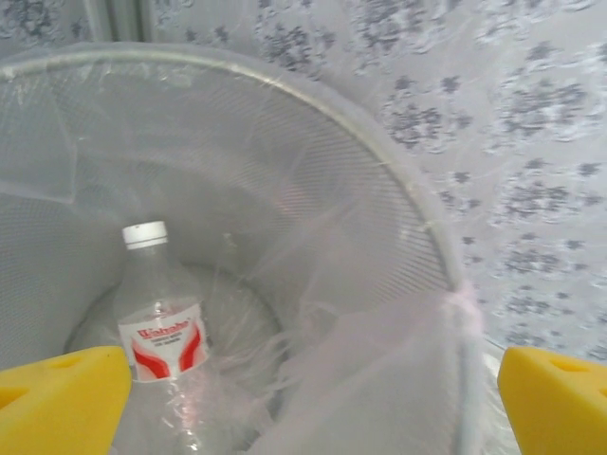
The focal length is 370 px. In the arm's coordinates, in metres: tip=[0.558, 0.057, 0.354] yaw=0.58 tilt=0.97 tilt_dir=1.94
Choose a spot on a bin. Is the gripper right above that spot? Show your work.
Bin: pixel (408, 190)
Spot straight below the gripper: (217, 409)
Offset right in the image ≈ 0.068 m
Offset up in the image ≈ 0.099 m
Image right, in the arm's axes = (cos(yaw), sin(yaw)) = (cos(0.58), sin(0.58)) = (0.836, 0.548)
Image up, in the arm's axes = (-sin(yaw), cos(yaw)) = (-0.548, 0.836)
Move = offset right * image right + offset up * image up = 0.068 * (0.836, 0.548) + 0.099 * (-0.548, 0.836) = (0.003, 0.120) m
New position = tip + move = (0.558, 0.057) + (0.003, 0.120) = (0.561, 0.177) m
Length of the move = sqrt(0.003^2 + 0.120^2) = 0.120 m
Lined up (within 0.02 m)? 0.120 >= 0.02, so no
